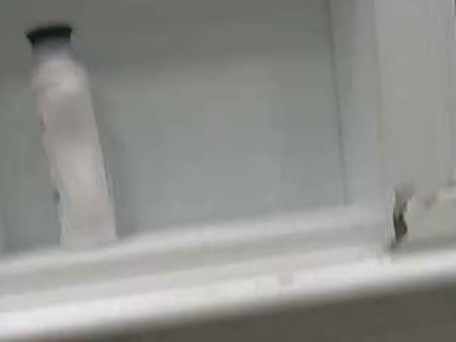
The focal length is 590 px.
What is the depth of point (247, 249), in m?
0.435
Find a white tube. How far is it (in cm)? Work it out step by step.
Position in the image: (69, 143)
Edge pixels: (50, 24), (91, 246)
Apparent size = sqrt((91 - 50)^2 + (246 - 24)^2) = 226 px
Real size ≈ 16.4 cm
Distance = focal length * real size / apparent size = 590 * 16.4 / 226 = 42.8 cm
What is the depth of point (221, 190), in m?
0.514
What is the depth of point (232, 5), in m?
0.490
